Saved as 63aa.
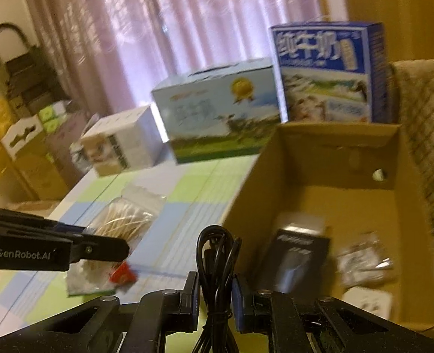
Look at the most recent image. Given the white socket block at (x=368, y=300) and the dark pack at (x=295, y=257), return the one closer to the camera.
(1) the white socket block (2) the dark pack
(1)
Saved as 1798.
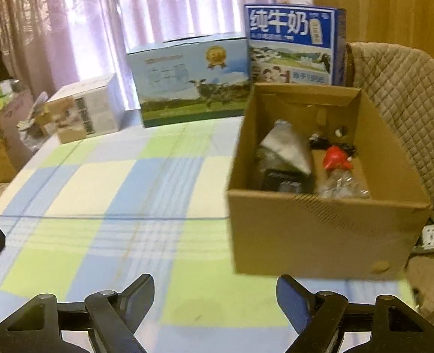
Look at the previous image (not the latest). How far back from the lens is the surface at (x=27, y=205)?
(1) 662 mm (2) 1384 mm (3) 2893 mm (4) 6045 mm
(2)
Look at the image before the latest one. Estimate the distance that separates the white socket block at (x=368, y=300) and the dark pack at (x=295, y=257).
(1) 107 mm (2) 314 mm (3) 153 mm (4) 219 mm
(1)
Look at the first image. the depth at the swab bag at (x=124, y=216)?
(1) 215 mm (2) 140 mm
(1)
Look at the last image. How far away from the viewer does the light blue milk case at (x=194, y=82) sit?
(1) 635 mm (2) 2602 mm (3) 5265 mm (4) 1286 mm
(1)
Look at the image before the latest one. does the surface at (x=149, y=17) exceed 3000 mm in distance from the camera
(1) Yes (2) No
(2)
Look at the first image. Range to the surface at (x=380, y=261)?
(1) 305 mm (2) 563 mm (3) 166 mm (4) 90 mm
(1)
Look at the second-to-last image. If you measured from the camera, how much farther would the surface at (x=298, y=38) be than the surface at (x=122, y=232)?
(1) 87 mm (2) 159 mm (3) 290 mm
(3)
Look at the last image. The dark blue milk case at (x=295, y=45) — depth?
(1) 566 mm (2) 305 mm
(1)
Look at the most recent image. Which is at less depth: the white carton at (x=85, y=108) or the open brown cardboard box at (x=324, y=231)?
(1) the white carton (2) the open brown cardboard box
(2)
